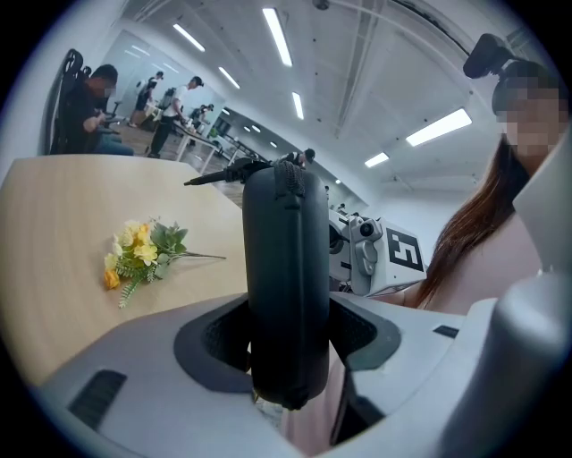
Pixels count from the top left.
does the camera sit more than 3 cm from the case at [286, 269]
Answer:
yes
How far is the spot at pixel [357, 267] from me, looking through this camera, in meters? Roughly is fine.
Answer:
0.14 m
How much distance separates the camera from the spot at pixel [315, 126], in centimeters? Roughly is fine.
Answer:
406 cm
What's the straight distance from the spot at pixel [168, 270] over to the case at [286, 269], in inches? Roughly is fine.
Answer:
14 in
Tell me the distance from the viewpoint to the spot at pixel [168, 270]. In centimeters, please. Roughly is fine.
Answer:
26 cm
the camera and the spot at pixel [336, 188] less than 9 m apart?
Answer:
yes
